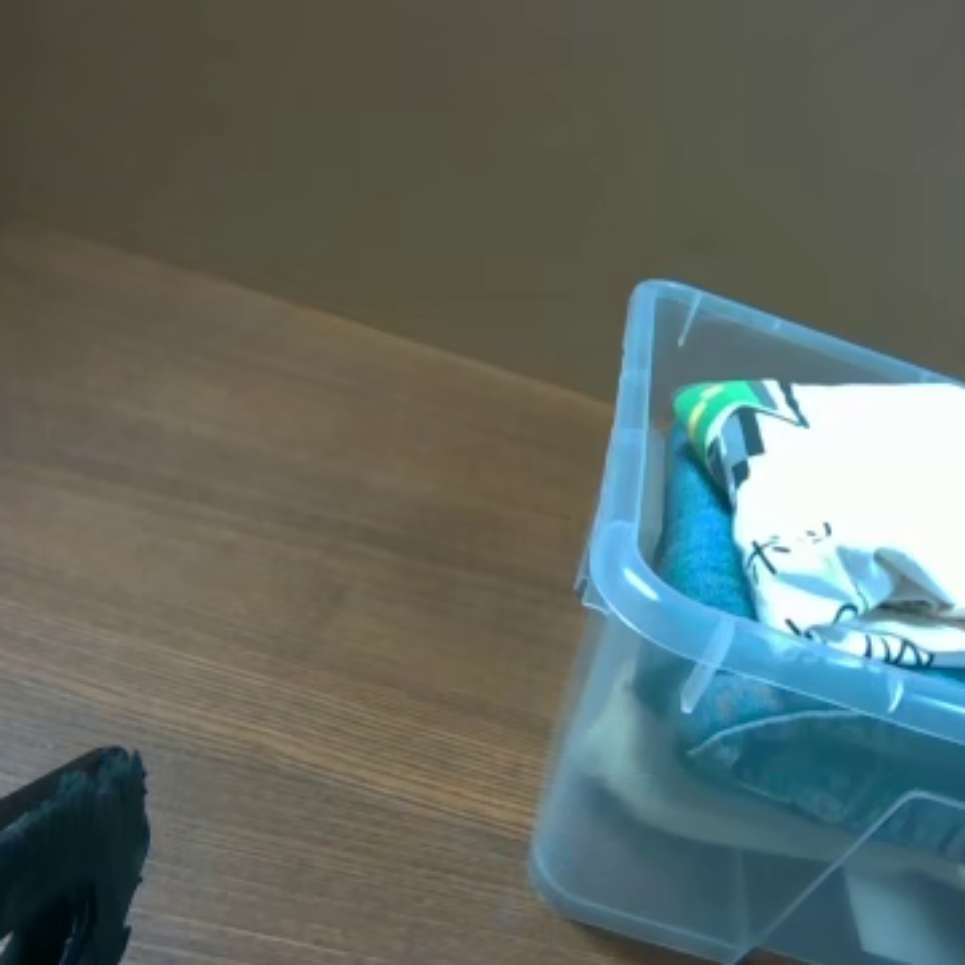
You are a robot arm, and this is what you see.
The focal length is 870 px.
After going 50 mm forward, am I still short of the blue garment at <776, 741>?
yes
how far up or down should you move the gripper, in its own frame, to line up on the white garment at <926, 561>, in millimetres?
52 mm down
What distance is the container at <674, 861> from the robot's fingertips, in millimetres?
approximately 178 mm
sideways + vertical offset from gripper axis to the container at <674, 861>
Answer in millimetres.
30 mm right; 138 mm down
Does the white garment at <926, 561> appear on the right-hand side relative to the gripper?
yes
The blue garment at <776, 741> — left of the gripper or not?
no
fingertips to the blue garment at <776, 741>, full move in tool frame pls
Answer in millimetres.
51 mm right; 81 mm down; 97 mm forward
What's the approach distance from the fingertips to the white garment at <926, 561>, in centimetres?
approximately 13.5 cm
